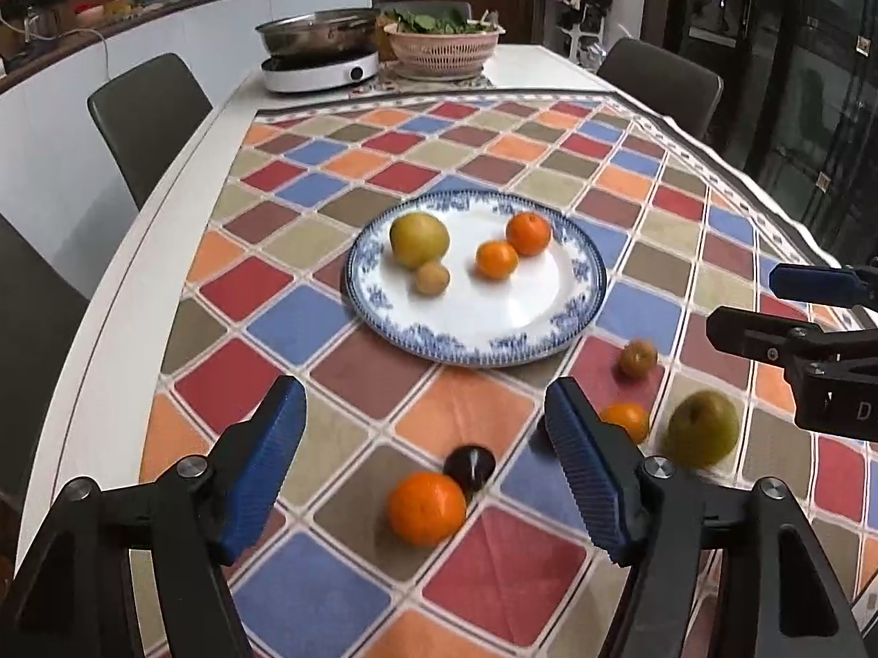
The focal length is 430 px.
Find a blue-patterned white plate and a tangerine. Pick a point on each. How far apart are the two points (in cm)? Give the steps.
Blue-patterned white plate: pixel (485, 323), depth ≈ 31.4 cm
Tangerine: pixel (428, 501), depth ≈ 18.6 cm
Difference in the image plane ≈ 8.5 cm
Depth difference = 31.4 - 18.6 = 12.8 cm
Total distance = sqrt(difference in the image plane^2 + depth difference^2) = sqrt(8.5^2 + 12.8^2) = 15.4 cm
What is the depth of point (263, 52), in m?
1.685
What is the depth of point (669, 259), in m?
0.371
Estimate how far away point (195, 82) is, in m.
0.865
